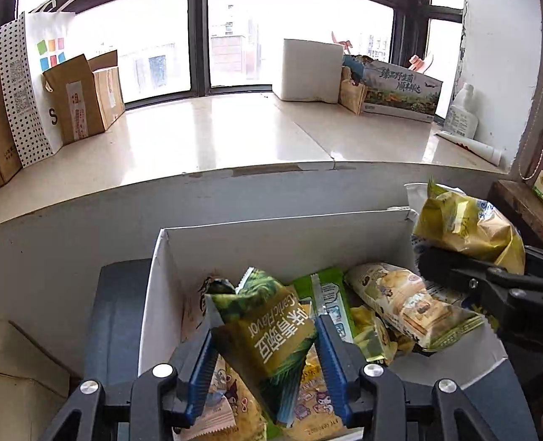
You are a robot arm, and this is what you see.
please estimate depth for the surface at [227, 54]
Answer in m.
0.694 m
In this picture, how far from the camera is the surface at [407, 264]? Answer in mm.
296 mm
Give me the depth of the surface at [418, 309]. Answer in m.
0.188 m
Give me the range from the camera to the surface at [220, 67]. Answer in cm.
71.9 cm
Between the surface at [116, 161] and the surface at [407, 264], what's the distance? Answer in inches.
17.8 in
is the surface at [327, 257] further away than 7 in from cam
yes
